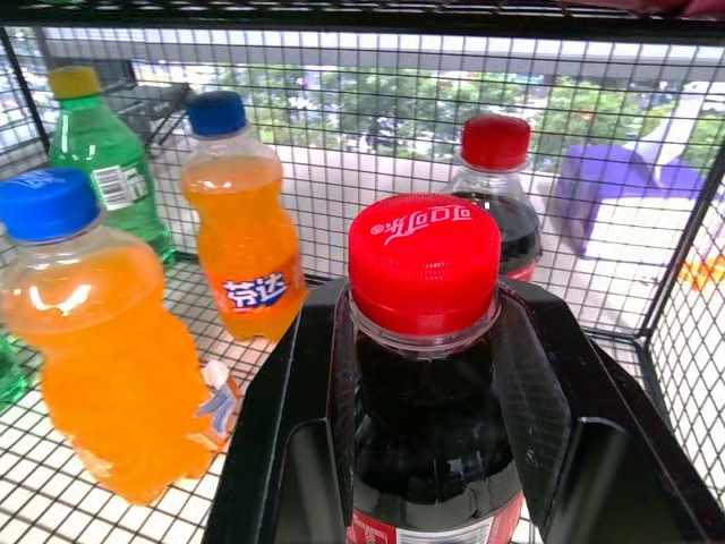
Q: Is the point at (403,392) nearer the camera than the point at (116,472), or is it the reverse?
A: the point at (403,392)
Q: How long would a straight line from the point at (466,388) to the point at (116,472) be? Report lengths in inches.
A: 8.1 inches
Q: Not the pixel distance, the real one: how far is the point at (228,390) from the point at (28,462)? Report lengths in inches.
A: 5.4 inches
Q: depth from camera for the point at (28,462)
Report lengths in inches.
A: 10.7 inches
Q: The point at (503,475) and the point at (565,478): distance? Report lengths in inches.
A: 1.5 inches
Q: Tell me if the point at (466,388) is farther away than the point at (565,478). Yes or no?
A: yes
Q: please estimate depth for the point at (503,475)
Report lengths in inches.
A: 3.8 inches
